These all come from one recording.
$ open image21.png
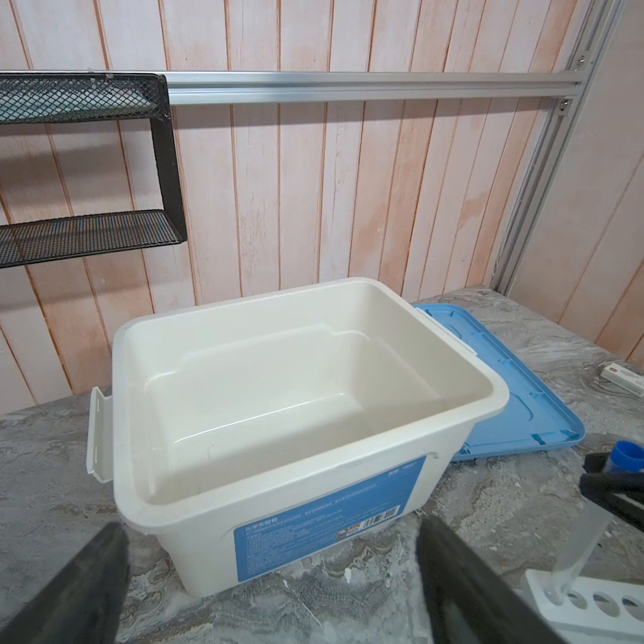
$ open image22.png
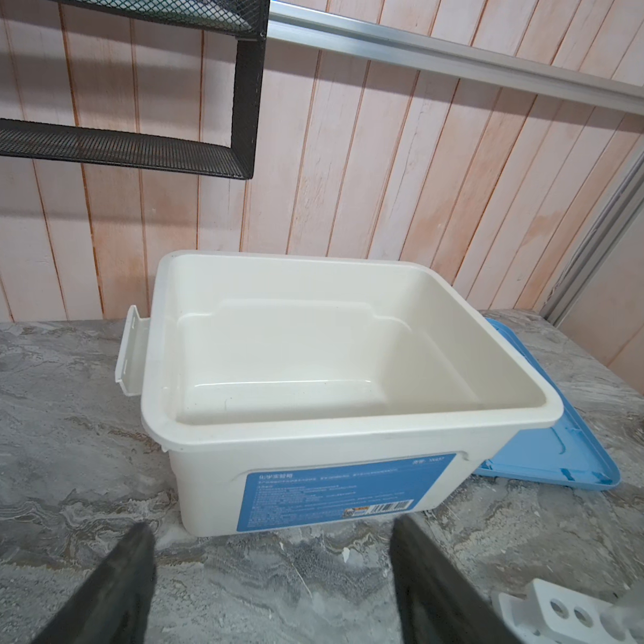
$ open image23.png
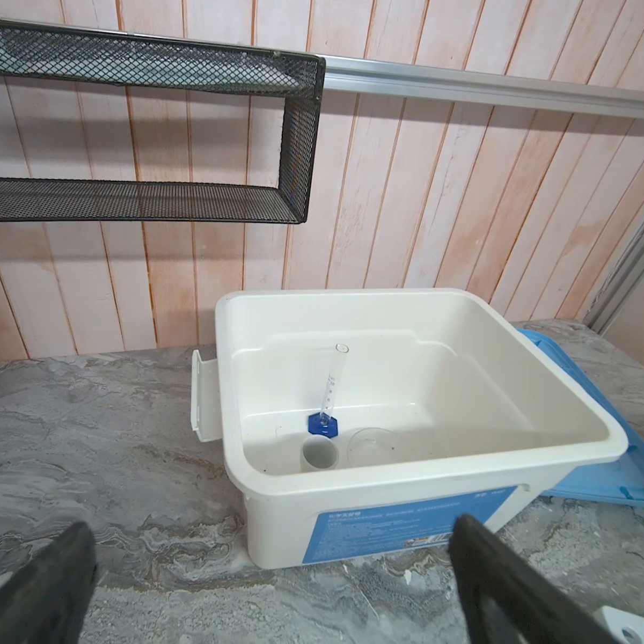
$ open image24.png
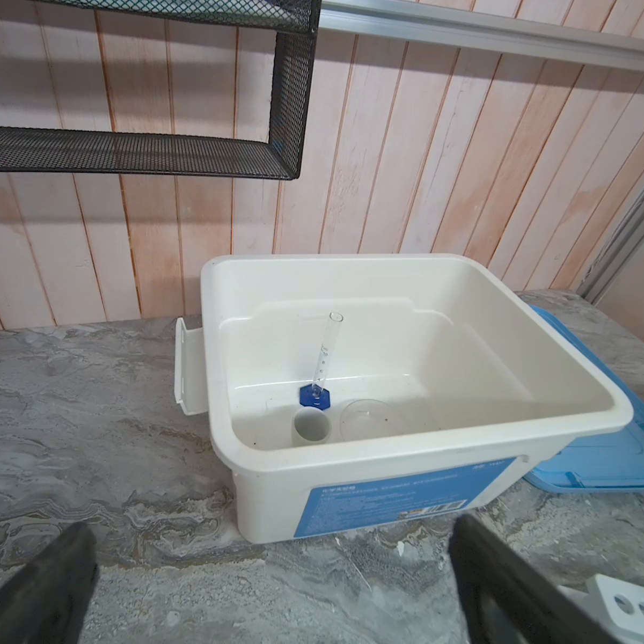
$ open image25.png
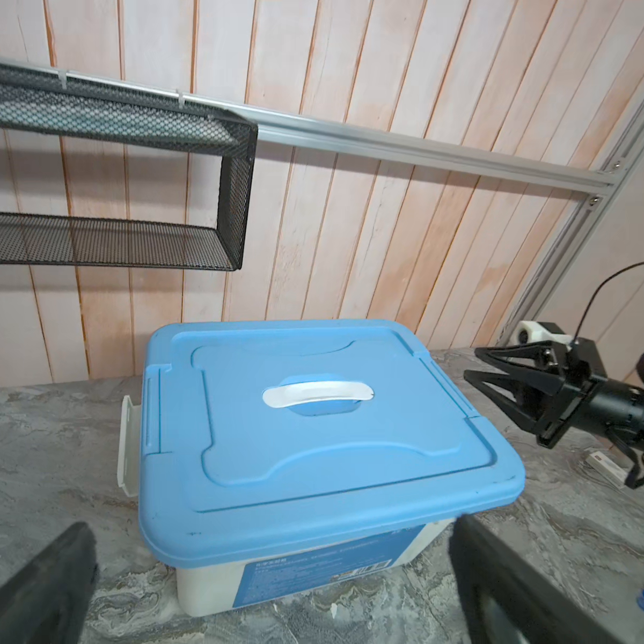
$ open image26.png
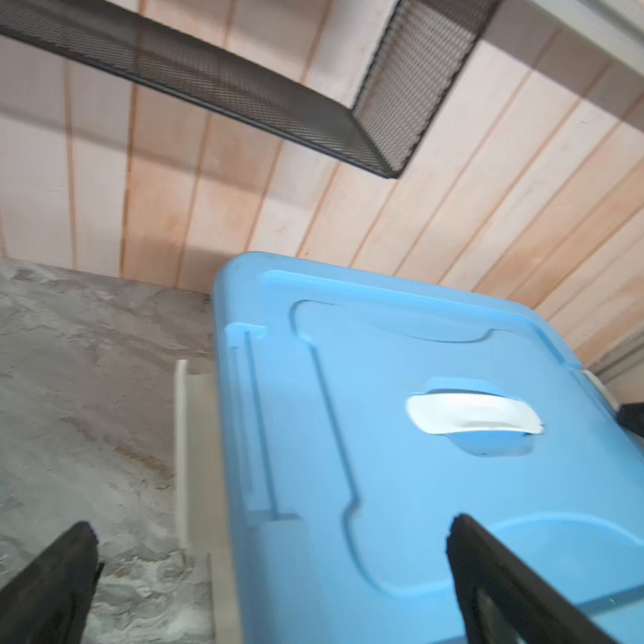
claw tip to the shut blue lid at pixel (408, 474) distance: 115 mm
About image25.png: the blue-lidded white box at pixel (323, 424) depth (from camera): 330 mm
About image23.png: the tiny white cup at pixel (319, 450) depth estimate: 425 mm
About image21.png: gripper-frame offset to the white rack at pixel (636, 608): 306 mm right, 237 mm down and 106 mm forward
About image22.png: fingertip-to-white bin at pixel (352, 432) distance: 151 mm
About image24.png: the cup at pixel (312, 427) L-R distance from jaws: 50 mm right
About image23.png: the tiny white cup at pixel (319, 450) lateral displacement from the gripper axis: 61 mm right
